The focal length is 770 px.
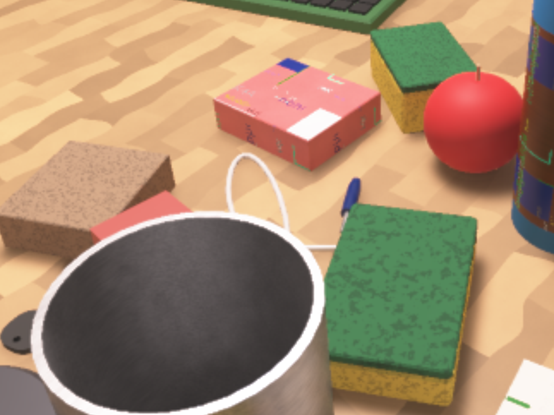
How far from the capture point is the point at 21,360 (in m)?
0.402

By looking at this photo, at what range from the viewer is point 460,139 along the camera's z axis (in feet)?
1.474

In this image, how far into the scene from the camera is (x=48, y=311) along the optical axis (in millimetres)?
263

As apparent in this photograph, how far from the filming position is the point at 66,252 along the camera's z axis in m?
0.455

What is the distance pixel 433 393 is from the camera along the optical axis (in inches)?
13.58

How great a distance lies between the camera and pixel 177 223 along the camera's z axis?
292 mm
